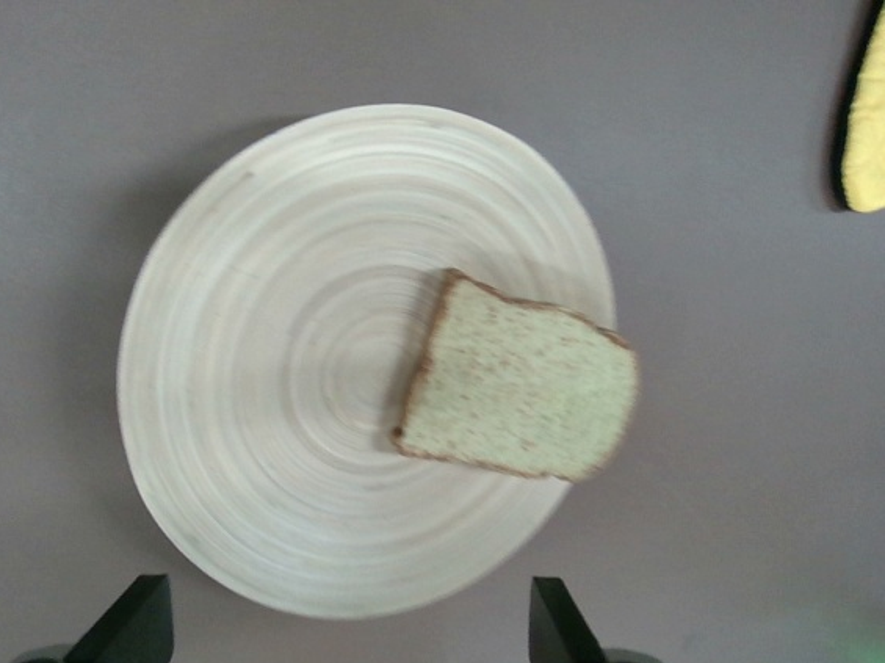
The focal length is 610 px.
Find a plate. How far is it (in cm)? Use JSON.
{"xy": [284, 293], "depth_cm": 33.8}
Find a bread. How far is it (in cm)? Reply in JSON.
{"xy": [525, 391], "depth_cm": 38.5}
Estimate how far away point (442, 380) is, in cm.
37.5
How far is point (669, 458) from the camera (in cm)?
51.4
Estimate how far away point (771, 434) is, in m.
0.56
